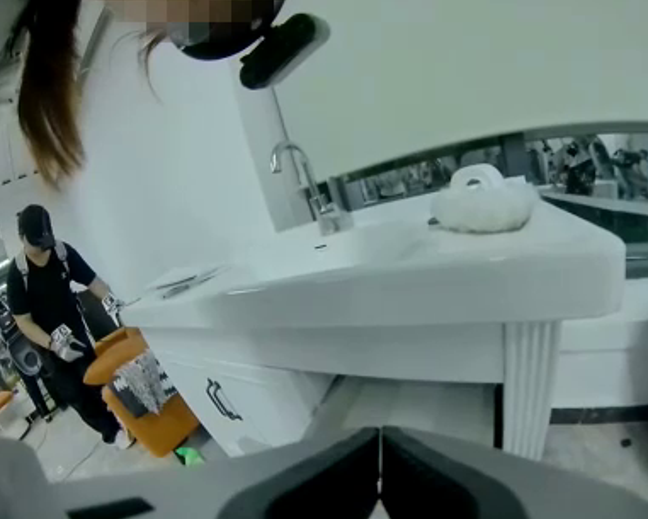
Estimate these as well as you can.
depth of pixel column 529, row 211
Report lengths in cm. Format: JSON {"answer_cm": 27.1}
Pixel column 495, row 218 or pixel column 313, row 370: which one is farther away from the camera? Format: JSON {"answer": "pixel column 313, row 370"}
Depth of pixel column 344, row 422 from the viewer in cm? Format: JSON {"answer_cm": 38.7}
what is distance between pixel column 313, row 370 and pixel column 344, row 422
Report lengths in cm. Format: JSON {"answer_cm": 14.2}
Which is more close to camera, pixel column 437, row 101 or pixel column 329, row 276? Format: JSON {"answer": "pixel column 329, row 276"}
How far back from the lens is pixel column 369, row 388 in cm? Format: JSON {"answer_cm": 43.5}
